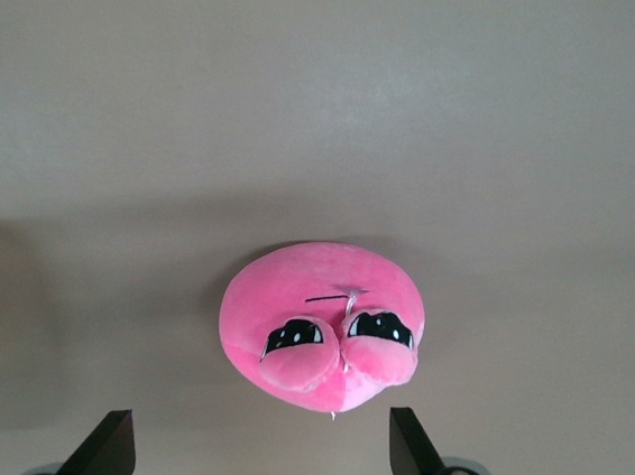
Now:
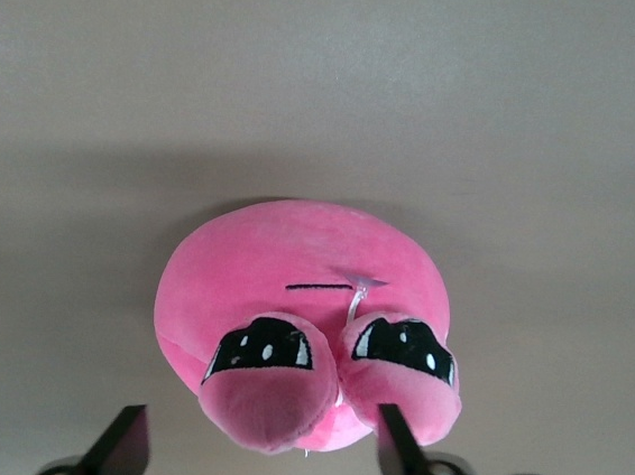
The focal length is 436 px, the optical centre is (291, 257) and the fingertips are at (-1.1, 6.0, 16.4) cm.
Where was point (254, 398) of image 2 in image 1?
[292, 361]
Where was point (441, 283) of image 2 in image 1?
[414, 289]
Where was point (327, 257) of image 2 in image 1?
[329, 279]
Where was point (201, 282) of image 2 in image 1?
[250, 304]
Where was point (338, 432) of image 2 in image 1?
[349, 392]
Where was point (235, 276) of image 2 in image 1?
[271, 297]
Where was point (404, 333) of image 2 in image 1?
[379, 319]
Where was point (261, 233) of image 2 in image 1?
[286, 268]
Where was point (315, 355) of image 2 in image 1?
[325, 336]
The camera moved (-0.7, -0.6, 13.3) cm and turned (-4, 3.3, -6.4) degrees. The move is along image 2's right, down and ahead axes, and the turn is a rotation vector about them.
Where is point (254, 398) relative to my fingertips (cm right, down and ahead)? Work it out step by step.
Same point in image 1: (292, 361)
Lens distortion: small
Corrected for the turn = (292, 361) rotated by (4, -3.3, 6.4) degrees = (257, 328)
Shift in y = 328 − 398 = -70 px
Pixels from centre = 328 − 257 = 71 px
Depth = (focal length × move down − pixels from centre × move ahead) ÷ shift = (436 × (-0.6) − 71 × 13.3) ÷ (-70) = (-261.6 − 944.3) ÷ (-70) = -1205.9 ÷ (-70) = 17.2 cm
Right of the camera = (x − centre x) × depth ÷ focal length = (254 − 291) × 17.2 ÷ 436 = -1.5 cm
Down from the camera = (y − centre y) × depth ÷ focal length = (398 − 257) × 17.2 ÷ 436 = 5.6 cm
Offset = (right, down, depth) − fingertips = (-1.5, 5.6, 17.2) − (-1.1, 6.0, 16.4) = (-0.4, -0.4, 0.8) cm
Would the fingertips close on that exact spot? maybe
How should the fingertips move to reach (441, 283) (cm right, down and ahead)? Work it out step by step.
Same point in image 1: (414, 289)
Lens distortion: small
Corrected for the turn = (414, 289) rotated by (4, -3.3, 6.4) degrees = (384, 270)
Shift in x = 384 − 441 = -57 px
Pixels from centre = 384 − 291 = 93 px
Depth = (focal length × move right − pixels from centre × move ahead) ÷ shift = (436 × (-0.7) − 93 × 13.3) ÷ (-57) = (-305.2 − 1236.9) ÷ (-57) = -1542.1 ÷ (-57) = 27.1 cm
Right of the camera = (x − centre x) × depth ÷ focal length = (441 − 291) × 27.1 ÷ 436 = 9.3 cm
Down from the camera = (y − centre y) × depth ÷ focal length = (283 − 257) × 27.1 ÷ 436 = 1.6 cm
Offset = (right, down, depth) − fingertips = (9.3, 1.6, 27.1) − (-1.1, 6.0, 16.4) = (10.4, -4.4, 10.7) cm
Would the fingertips close on that exact spot? no
